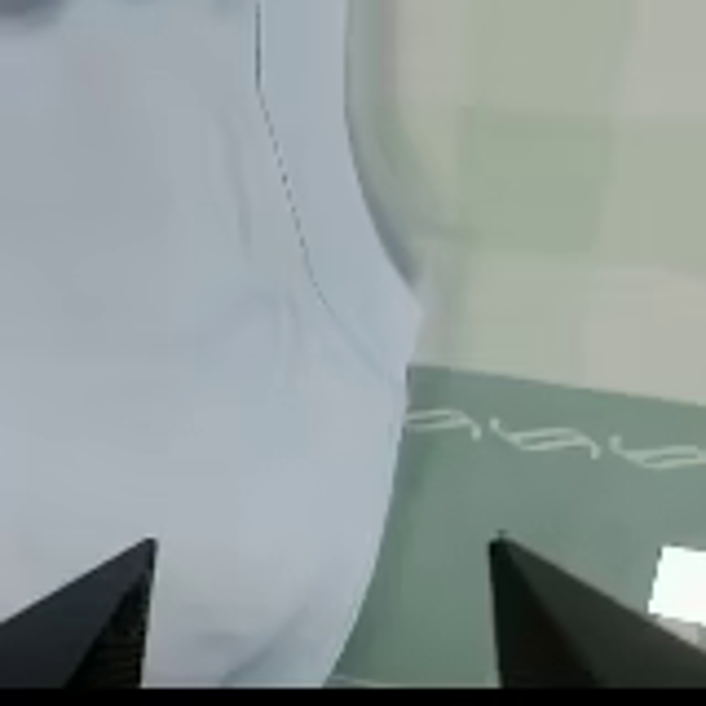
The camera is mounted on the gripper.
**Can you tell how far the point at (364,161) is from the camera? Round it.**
Somewhere near 12 inches.

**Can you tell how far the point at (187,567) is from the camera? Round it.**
Somewhere near 15 inches.

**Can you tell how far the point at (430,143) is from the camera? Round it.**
Somewhere near 12 inches.

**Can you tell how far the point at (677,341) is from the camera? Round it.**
Somewhere near 12 inches.

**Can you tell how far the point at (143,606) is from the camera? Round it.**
Somewhere near 7 inches.

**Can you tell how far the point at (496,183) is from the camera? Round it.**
Somewhere near 12 inches.

